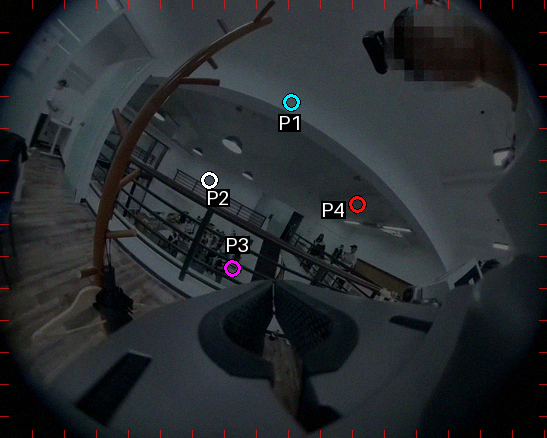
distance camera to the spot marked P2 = 6.91 m
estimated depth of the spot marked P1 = 1.14 m
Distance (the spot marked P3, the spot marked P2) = 4.97 m
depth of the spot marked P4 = 5.04 m
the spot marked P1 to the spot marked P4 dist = 5.29 m
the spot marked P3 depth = 5.58 m
